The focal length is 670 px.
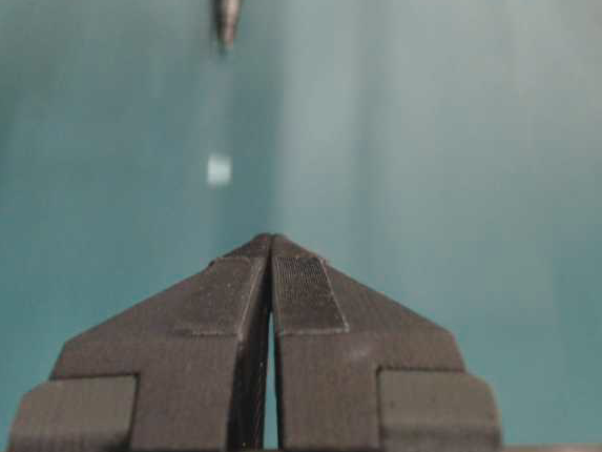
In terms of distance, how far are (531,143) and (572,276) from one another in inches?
3.34

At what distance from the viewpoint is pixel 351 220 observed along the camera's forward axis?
1.215ft

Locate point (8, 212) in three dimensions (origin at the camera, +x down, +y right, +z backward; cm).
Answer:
(-0.7, -15.1, -34.2)

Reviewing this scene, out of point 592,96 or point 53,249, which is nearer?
point 53,249

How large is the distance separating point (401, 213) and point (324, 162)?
5.3cm

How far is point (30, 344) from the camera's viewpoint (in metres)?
0.32

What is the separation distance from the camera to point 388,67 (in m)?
0.41

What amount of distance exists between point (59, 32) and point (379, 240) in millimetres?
221

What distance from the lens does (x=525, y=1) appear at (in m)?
0.45

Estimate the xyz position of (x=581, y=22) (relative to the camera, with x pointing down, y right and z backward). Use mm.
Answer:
(-137, 189, -450)

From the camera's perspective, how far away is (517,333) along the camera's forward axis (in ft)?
1.18

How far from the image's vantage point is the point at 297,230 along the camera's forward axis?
0.36 meters

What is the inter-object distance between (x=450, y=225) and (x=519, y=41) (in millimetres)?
144

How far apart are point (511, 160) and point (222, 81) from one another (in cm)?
17.8

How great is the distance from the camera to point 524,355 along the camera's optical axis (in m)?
0.36

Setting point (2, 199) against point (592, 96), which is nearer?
point (2, 199)

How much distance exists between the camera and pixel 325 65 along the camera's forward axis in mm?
406

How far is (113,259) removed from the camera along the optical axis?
34.2 cm

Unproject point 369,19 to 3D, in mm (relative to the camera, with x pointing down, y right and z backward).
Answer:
(-131, 43, -424)

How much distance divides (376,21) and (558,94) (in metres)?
0.12

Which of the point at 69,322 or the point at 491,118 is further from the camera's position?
the point at 491,118
